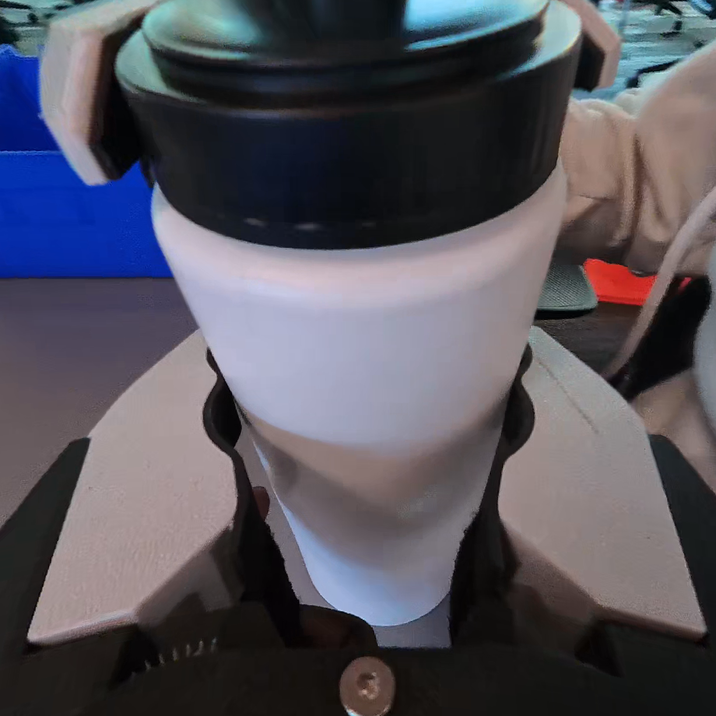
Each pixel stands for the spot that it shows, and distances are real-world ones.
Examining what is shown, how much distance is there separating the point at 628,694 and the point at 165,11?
3.92 inches

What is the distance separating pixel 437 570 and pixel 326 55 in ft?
0.438

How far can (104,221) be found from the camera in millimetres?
320

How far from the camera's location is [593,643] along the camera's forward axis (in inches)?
2.34

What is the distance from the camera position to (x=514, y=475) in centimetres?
7.8

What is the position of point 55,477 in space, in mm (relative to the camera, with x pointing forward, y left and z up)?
(81, 51, -20)

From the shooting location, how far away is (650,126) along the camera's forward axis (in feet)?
0.951

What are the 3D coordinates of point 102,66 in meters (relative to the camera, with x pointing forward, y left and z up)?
(0.068, 0.036, 0.041)

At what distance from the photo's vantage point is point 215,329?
79 mm

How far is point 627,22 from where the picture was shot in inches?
121.23

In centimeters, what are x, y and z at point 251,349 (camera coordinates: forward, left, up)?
(7.7, 1.7, 0.1)

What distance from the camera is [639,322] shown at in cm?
27.0

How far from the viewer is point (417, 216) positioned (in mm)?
59

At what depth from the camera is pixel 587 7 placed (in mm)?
75

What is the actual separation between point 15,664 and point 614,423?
0.098m
